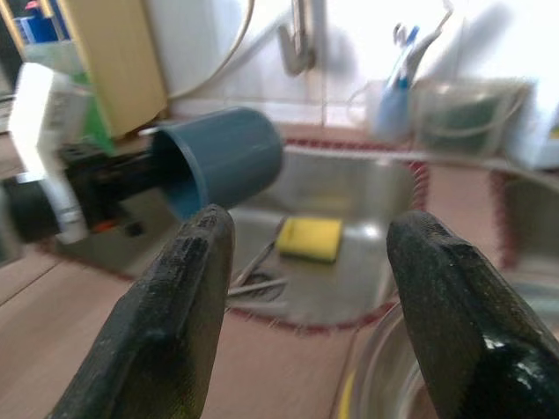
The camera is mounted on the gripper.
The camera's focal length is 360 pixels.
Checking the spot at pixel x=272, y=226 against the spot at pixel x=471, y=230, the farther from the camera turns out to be the spot at pixel x=272, y=226.
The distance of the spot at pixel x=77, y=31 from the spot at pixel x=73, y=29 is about 0.006 metres.
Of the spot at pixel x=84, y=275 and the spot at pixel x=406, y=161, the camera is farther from the spot at pixel x=406, y=161.
